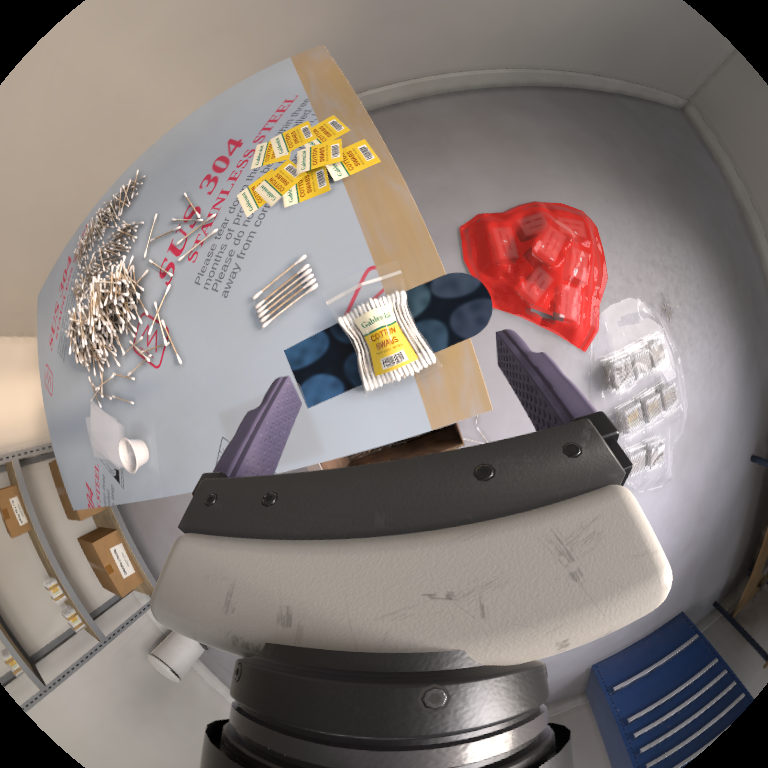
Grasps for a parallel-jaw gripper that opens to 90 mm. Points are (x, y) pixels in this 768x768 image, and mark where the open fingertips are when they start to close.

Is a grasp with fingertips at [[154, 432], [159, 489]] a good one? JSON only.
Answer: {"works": false, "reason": "misses"}

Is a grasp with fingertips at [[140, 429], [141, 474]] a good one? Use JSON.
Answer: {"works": true}

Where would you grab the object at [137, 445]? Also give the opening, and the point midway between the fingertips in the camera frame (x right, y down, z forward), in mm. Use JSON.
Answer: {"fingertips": [[132, 428], [147, 475]], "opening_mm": 74, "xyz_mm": [-366, 101, 323]}

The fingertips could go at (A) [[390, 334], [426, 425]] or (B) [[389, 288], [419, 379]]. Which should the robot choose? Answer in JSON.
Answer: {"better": "B", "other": "finger_hits_object"}

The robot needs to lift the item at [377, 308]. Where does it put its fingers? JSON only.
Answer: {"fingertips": [[360, 300], [412, 382]]}

